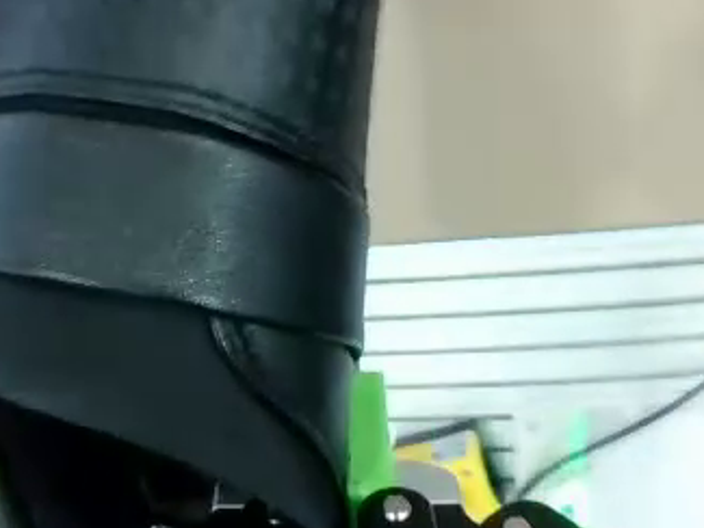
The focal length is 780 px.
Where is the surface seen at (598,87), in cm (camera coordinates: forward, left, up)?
(37.7, -12.5, 8.7)

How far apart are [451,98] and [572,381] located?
28.3 centimetres

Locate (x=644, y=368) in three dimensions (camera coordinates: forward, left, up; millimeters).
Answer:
(567, -221, -82)

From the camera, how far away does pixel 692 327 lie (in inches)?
21.57

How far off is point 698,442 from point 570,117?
0.297 m

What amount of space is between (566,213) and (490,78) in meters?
0.081

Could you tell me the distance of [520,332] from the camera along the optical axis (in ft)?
1.905

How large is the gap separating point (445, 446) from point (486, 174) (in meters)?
0.265

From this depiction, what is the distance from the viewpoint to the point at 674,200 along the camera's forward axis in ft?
1.275

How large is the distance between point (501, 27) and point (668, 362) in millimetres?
314

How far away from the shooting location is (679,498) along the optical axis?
49.3cm

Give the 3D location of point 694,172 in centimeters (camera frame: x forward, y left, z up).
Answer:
(38.1, -17.8, 4.5)

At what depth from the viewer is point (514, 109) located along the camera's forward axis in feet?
1.282

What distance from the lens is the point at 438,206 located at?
41.8 centimetres

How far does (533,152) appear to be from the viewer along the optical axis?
0.397 meters

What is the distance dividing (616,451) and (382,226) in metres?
0.278

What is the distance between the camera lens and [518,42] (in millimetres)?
378

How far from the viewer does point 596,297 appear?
558 mm
